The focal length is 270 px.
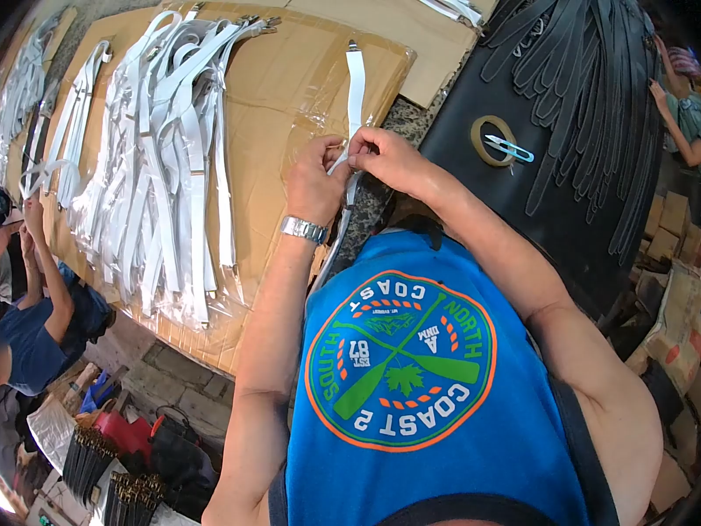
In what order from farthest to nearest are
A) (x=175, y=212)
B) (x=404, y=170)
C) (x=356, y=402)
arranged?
1. (x=175, y=212)
2. (x=404, y=170)
3. (x=356, y=402)

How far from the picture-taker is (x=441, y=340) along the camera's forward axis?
0.778ft

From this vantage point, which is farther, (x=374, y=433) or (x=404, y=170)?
(x=404, y=170)

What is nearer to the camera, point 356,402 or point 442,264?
point 356,402

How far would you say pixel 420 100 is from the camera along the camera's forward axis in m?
0.382

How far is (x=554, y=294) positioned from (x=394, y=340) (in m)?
0.214

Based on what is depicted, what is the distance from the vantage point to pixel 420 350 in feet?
0.783

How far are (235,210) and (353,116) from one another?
0.256 meters

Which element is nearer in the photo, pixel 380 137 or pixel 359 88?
pixel 380 137

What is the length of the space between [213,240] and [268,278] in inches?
8.23

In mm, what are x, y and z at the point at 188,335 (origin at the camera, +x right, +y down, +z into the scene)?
(-383, 168, 536)

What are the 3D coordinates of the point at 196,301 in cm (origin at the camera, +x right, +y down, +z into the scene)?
(-31.6, 7.5, 48.4)

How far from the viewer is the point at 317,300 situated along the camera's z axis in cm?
34.4

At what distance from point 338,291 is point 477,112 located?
17.30 inches

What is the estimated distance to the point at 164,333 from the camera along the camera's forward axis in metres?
0.547

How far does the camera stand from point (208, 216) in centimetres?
44.2

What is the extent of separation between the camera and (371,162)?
31.8 cm

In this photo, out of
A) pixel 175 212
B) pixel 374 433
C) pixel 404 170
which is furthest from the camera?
pixel 175 212

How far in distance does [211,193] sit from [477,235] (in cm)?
43.3

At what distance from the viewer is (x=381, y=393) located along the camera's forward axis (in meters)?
0.208

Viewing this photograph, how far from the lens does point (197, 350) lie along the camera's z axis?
0.553 metres

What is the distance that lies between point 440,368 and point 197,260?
455 mm

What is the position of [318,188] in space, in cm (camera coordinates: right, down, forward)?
(-3.8, -9.1, 31.8)
